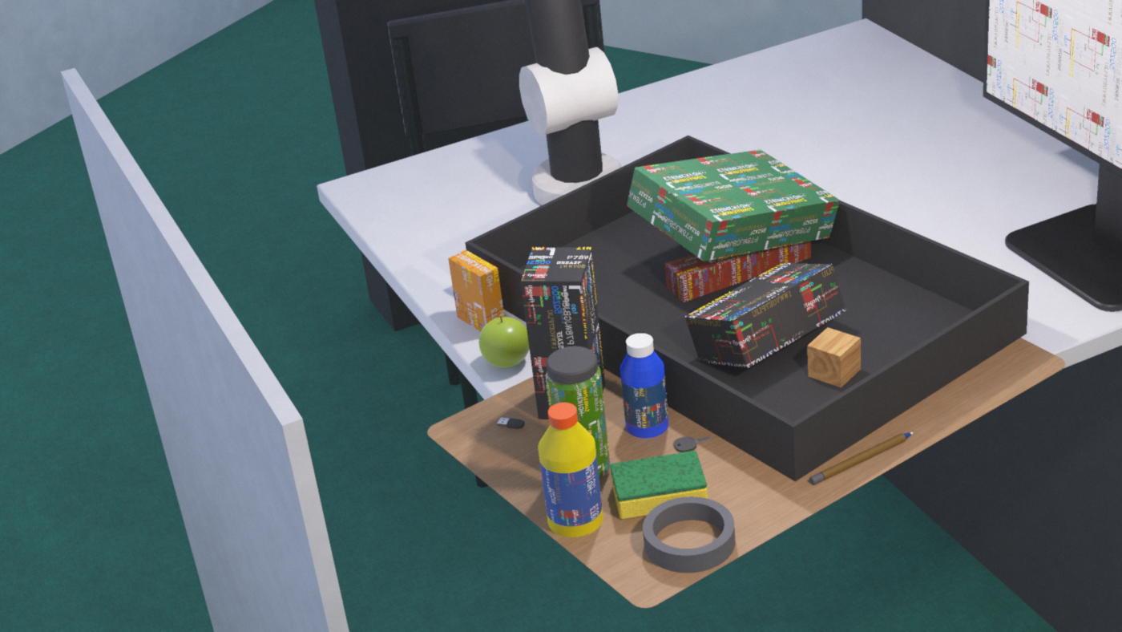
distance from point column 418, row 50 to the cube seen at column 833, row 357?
About 1.62 metres.

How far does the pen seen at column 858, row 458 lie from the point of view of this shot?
About 1.95 metres.

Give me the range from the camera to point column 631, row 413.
About 2.03 metres.

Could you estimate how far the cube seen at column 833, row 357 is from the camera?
About 2.06 metres.

